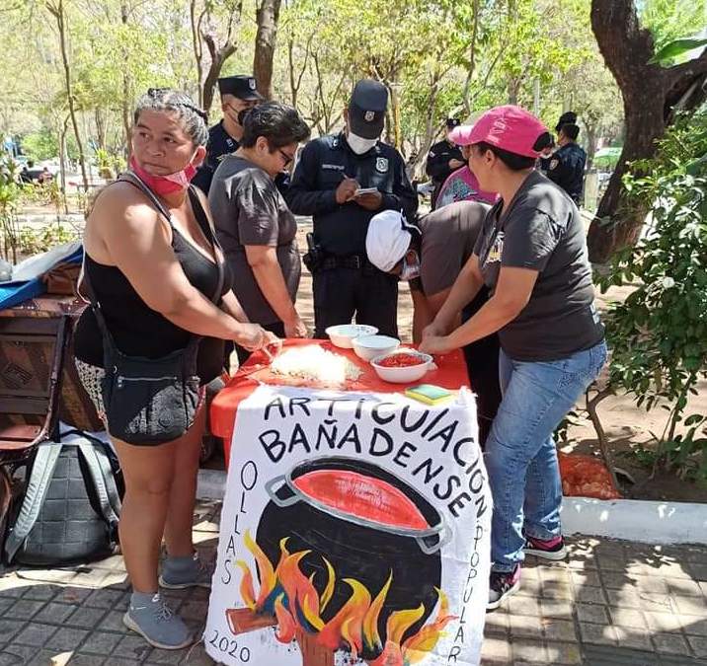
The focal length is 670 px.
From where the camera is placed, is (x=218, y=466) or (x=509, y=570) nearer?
(x=509, y=570)

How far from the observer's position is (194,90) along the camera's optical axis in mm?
27031

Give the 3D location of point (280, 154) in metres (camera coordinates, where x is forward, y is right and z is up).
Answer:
(2.89, -0.31, 0.77)

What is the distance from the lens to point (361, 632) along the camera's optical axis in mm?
2031

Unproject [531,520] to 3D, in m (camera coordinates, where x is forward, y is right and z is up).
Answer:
(2.75, 0.73, -0.77)

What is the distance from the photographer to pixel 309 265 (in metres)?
3.61

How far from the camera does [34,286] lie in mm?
3178

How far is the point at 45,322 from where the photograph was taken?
121 inches

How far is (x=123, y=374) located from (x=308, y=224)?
14533 millimetres

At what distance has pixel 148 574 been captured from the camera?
7.61 feet

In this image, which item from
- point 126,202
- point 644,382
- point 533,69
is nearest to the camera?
point 126,202

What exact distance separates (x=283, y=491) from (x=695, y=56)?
5343 millimetres

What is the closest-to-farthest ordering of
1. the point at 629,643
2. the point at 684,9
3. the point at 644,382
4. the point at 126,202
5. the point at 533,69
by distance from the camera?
the point at 126,202 → the point at 629,643 → the point at 644,382 → the point at 533,69 → the point at 684,9

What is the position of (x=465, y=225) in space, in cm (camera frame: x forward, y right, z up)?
(266, 44, 43)

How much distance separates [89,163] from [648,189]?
1976 centimetres

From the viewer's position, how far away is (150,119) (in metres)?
1.96

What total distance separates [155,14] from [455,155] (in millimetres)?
18194

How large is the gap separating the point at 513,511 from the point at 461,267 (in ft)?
3.15

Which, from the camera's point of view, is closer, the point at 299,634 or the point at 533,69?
the point at 299,634

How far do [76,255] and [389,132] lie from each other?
16307 mm

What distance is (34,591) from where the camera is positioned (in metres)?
2.62

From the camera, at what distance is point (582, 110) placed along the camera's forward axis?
35.4m

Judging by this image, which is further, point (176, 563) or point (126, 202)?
point (176, 563)
